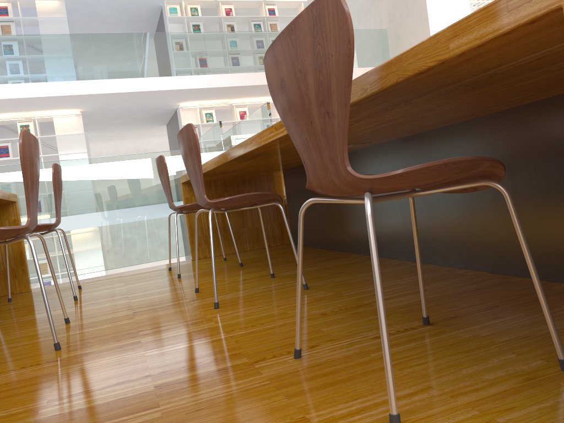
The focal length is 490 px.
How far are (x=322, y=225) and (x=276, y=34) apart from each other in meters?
6.60

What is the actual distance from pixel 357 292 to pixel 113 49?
738cm

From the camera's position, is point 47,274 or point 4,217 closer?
point 4,217

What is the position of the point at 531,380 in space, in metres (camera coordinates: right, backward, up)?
(0.44, -0.86, -0.30)

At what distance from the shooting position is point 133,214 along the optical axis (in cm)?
339

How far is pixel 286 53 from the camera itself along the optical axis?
93 cm

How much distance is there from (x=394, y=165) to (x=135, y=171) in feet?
6.34

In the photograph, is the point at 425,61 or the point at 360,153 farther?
the point at 360,153

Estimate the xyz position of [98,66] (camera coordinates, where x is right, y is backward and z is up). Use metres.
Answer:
(-2.91, -7.77, 2.30)

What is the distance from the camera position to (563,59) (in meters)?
0.90

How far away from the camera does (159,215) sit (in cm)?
347

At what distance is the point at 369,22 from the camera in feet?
33.9

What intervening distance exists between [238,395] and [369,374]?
0.87 ft

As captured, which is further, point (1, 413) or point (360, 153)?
point (360, 153)

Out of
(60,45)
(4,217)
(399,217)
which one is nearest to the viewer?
(399,217)

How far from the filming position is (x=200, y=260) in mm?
3448

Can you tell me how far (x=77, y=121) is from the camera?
8670 millimetres

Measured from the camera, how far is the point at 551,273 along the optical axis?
4.96 ft

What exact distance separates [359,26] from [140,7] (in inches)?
182

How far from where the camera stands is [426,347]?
1092 mm

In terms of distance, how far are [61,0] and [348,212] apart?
26.8ft

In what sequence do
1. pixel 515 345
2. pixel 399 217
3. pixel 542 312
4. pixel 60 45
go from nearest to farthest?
pixel 515 345 → pixel 542 312 → pixel 399 217 → pixel 60 45

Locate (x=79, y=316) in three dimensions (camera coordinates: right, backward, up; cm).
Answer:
(-83, -199, -43)
